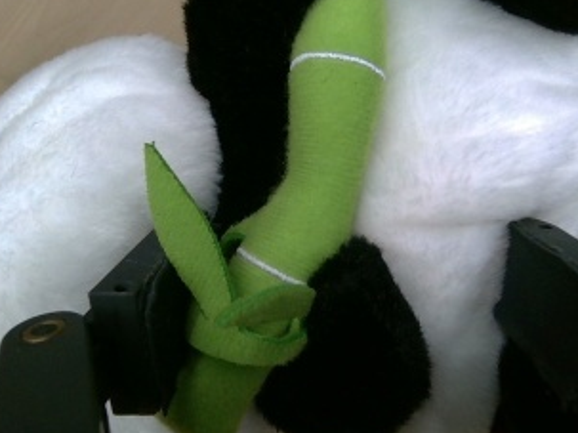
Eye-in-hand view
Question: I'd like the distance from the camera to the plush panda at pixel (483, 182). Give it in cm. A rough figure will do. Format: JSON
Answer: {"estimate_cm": 8}

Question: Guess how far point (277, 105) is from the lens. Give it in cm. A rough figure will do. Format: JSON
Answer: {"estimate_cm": 9}

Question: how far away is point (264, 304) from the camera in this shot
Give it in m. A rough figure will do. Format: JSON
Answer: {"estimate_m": 0.07}

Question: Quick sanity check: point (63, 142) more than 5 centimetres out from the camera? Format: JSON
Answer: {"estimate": true}

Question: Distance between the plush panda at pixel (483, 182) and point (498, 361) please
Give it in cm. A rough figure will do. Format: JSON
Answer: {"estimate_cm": 4}

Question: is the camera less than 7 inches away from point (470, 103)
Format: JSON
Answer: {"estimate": true}

